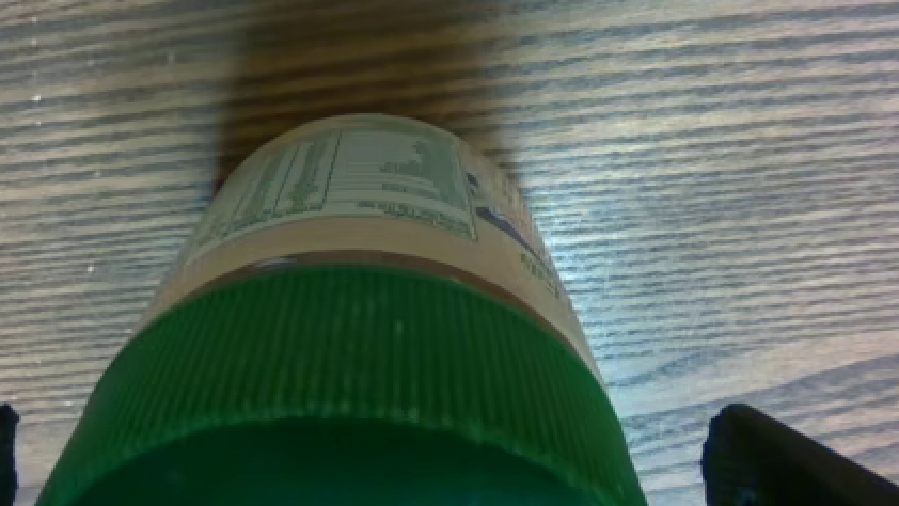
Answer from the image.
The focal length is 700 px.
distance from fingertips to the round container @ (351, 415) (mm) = 42
